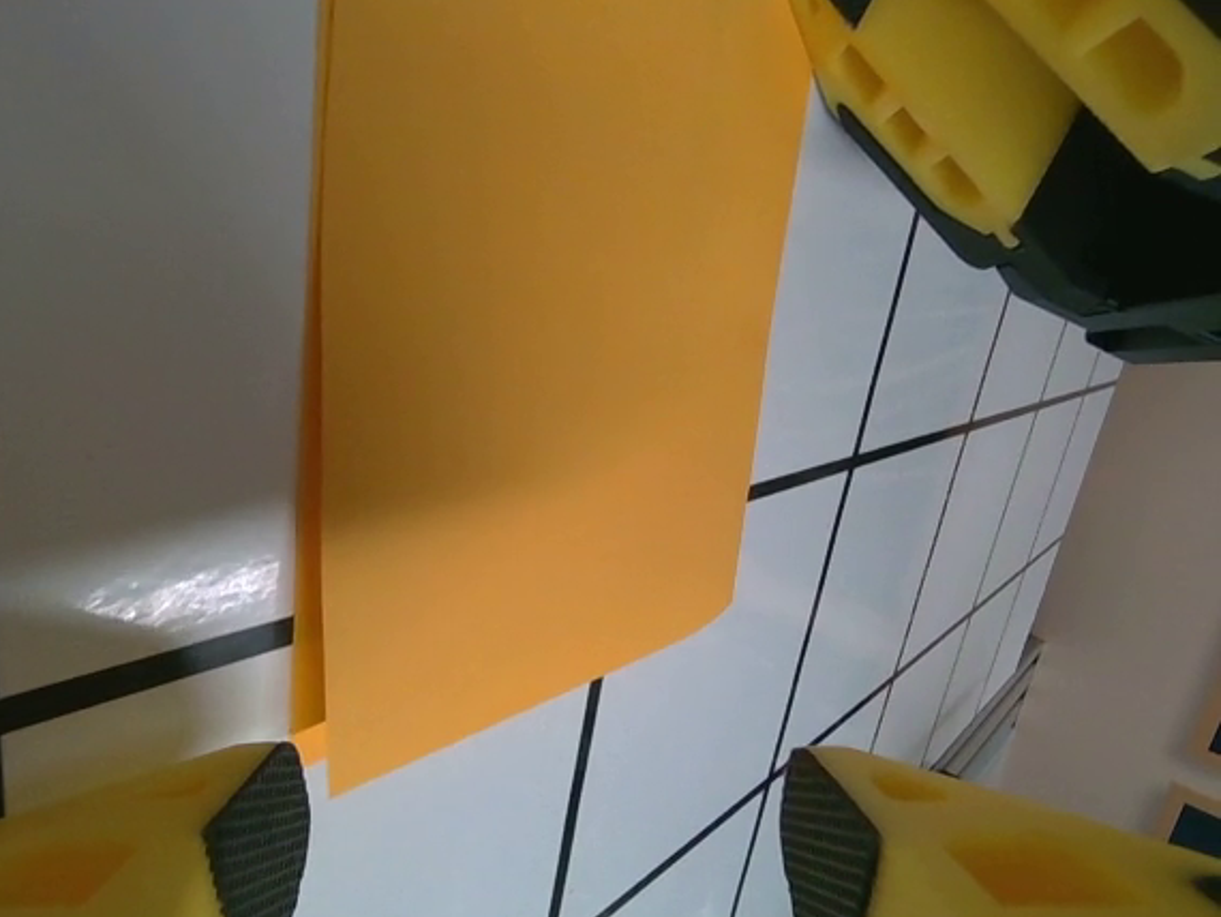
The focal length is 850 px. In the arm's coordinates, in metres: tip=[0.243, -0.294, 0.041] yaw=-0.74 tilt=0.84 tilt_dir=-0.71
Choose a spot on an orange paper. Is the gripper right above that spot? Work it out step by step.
Orange paper: pixel (562, 136)
Going straight down, the gripper lands at: (366, 662)
Error right in the picture ≈ 0.037 m
Error up in the picture ≈ 0.063 m
Picture right, in the arm's axes = (cos(yaw), sin(yaw)) = (cos(-0.74), sin(-0.74)) = (0.738, -0.674)
Picture up, in the arm's axes = (-sin(yaw), cos(yaw)) = (0.674, 0.738)
Move = error right · picture right + error up · picture up = 0.037 · (0.738, -0.674) + 0.063 · (0.674, 0.738) = (0.070, 0.022) m
Target = tip + move = (0.243, -0.294) + (0.070, 0.022) = (0.313, -0.272) m
Distance to move = √(0.070² + 0.022²) = 0.073 m
Lined up (within 0.02 m)? 0.073 ≥ 0.02, so no
